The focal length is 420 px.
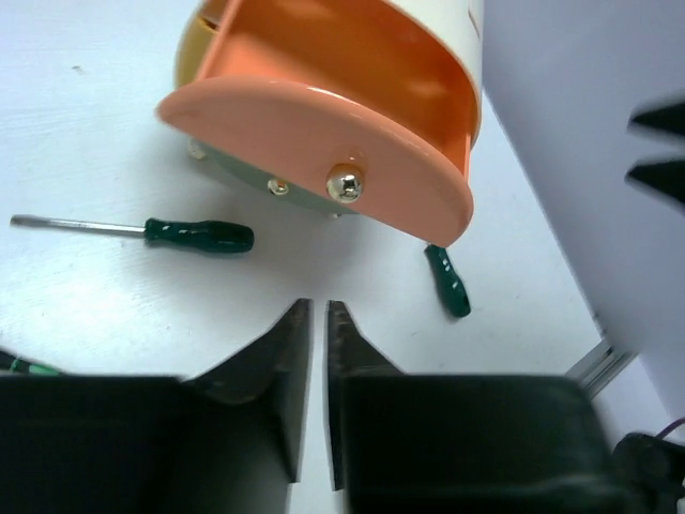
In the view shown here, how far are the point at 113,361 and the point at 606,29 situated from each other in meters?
0.746

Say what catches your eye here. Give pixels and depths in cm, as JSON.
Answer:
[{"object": "green-handled screwdriver", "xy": [199, 233], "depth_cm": 38.5}, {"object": "orange drawer", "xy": [322, 118], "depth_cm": 21.0}]

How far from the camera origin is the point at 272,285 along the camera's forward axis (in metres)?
0.429

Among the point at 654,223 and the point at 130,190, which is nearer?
the point at 130,190

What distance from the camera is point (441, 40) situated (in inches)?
9.92

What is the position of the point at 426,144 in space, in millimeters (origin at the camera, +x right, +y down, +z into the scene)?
(49, -63, 225)

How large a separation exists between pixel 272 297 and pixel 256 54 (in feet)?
0.753

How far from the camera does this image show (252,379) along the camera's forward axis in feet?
0.259

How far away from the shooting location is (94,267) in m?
0.358

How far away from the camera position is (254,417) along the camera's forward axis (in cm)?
6.3

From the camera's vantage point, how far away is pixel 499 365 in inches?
21.46

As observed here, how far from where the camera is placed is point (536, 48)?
0.672 meters

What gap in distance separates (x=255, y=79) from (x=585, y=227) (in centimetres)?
67.1

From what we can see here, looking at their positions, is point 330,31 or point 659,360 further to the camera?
point 659,360

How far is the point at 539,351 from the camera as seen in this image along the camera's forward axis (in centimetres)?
58.9

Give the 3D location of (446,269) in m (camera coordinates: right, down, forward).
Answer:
(0.139, 0.010, 0.520)

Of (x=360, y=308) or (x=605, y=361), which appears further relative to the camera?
(x=605, y=361)

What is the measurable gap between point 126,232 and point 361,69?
24.8cm
